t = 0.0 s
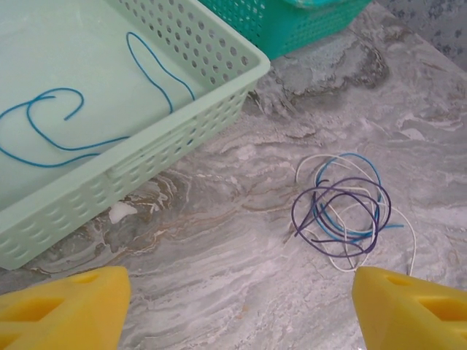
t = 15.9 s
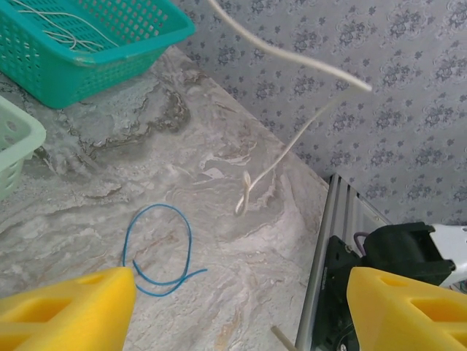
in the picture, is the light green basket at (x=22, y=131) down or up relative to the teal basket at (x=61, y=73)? Down.
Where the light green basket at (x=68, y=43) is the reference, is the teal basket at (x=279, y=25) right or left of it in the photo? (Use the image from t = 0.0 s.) Right.
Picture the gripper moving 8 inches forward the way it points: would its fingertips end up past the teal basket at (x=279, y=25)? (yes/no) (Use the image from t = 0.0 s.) No.
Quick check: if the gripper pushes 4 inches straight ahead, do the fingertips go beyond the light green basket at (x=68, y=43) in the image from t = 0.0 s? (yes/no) No.
